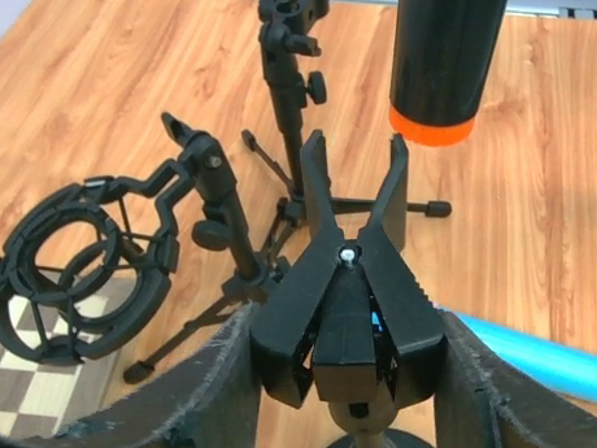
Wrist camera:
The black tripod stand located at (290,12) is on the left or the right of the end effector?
left
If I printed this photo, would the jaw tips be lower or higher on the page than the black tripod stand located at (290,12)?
lower
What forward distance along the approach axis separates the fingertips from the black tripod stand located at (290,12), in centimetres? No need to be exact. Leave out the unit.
26
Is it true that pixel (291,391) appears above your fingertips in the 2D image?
no
